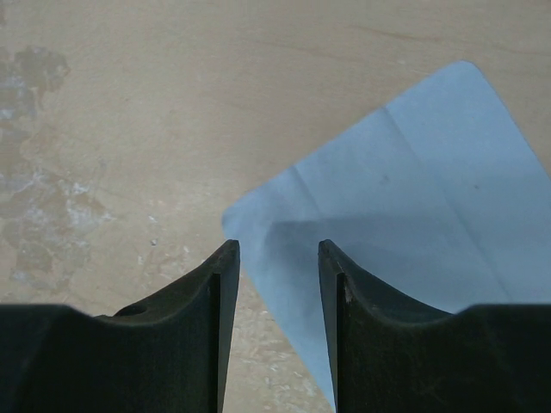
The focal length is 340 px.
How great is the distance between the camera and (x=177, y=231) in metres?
0.183

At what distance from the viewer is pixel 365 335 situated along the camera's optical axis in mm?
66

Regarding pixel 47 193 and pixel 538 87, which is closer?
pixel 538 87

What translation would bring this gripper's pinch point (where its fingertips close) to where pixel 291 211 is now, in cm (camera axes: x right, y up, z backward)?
(0.6, 1.6, -1.6)

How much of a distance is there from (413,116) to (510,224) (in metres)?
0.062

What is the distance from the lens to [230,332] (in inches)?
4.72

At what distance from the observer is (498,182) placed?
142mm

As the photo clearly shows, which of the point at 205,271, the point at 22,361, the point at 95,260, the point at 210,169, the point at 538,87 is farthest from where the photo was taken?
the point at 95,260

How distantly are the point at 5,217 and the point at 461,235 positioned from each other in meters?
0.263

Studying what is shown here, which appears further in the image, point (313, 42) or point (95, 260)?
point (95, 260)

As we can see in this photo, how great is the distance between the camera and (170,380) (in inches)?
2.48

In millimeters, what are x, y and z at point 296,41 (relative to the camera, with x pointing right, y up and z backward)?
(7, 78, -155)

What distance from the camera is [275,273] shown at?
0.172m

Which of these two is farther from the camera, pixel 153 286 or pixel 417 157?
pixel 153 286

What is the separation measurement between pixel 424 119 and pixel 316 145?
48 millimetres

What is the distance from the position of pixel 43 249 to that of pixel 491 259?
0.811ft

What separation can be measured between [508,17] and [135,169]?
18.6 cm

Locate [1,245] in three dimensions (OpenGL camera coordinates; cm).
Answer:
(-18.1, -2.2, -21.6)

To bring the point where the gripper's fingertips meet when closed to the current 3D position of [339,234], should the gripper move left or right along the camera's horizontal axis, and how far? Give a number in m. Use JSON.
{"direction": "right", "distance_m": 0.029}

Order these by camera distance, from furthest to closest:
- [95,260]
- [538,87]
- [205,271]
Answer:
[95,260]
[538,87]
[205,271]

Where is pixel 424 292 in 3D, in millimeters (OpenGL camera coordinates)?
(66, -38, -155)

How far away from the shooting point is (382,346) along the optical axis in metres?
0.055

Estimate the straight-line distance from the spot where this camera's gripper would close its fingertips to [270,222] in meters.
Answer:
0.022

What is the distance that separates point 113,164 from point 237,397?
14.7 centimetres

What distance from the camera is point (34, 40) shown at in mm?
190

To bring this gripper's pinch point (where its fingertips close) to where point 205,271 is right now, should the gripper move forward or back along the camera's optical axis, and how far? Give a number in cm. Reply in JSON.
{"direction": "back", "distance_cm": 4.5}

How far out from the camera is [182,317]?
6.8cm
